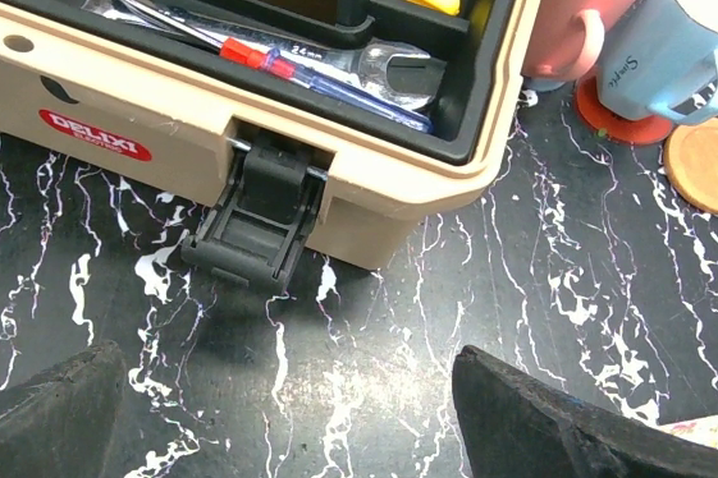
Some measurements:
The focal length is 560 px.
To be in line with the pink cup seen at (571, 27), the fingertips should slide 20cm to the right.
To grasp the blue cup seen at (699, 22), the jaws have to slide right.
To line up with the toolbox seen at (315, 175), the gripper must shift right.
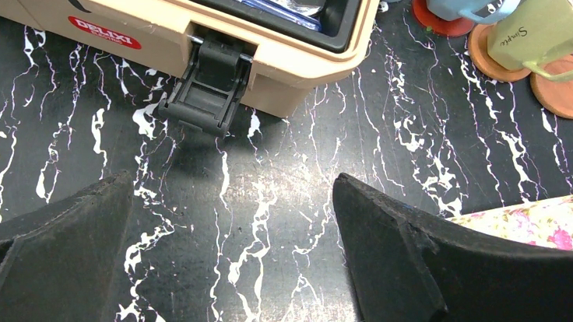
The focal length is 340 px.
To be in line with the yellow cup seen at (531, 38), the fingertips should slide 33cm to the right.
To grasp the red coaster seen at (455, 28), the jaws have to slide right.
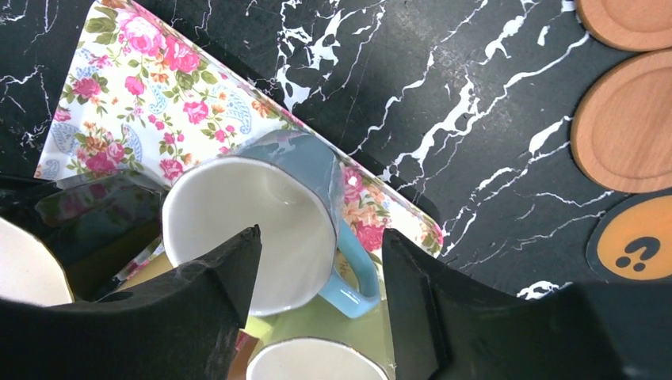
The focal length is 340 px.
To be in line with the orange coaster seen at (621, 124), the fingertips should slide 19cm to the right.
